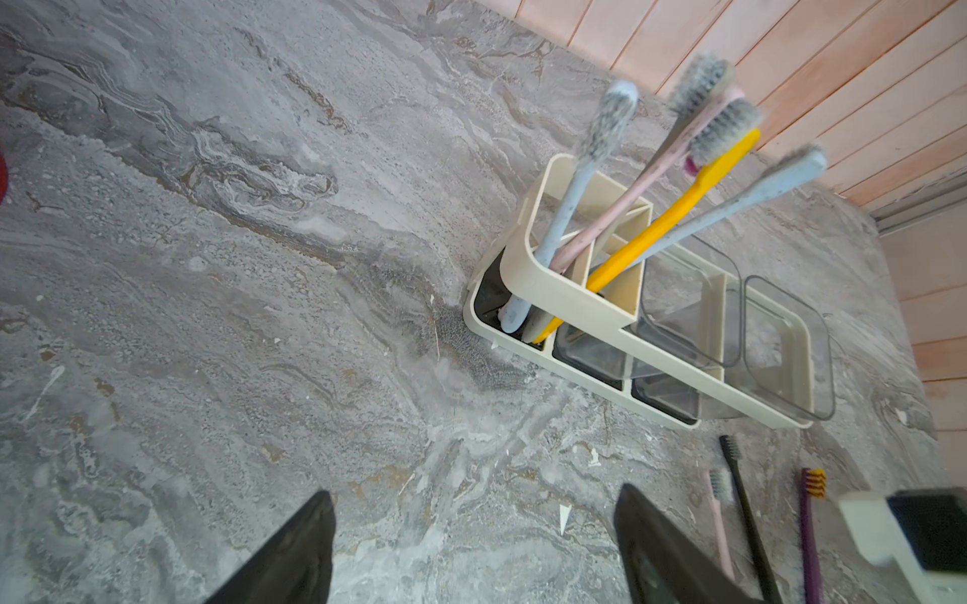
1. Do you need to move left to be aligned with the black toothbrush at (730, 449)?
No
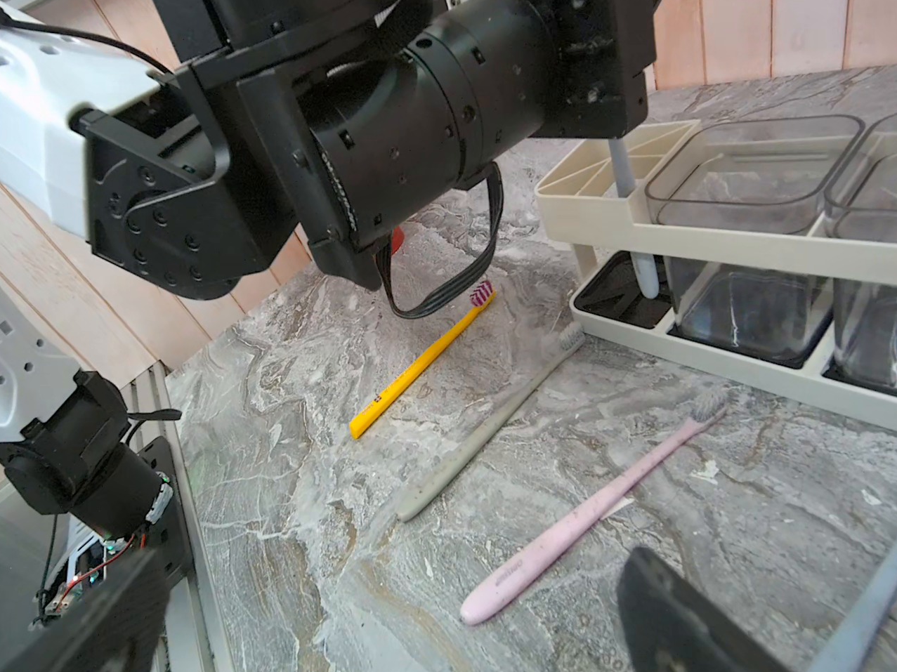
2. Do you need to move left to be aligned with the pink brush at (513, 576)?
No
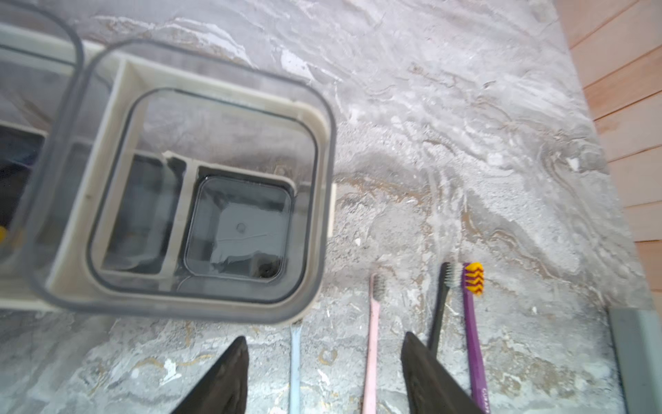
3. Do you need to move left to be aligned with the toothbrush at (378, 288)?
No
